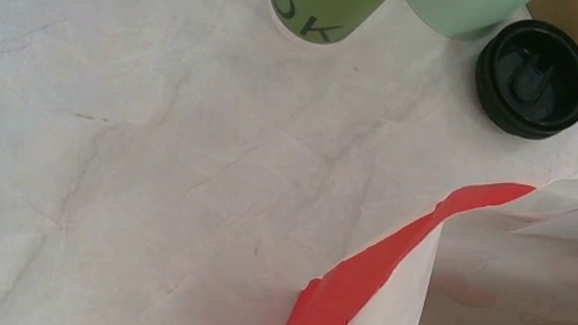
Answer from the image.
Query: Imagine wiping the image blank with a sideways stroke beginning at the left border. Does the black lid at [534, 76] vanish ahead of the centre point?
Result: no
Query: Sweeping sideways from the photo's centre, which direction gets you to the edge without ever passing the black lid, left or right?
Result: left
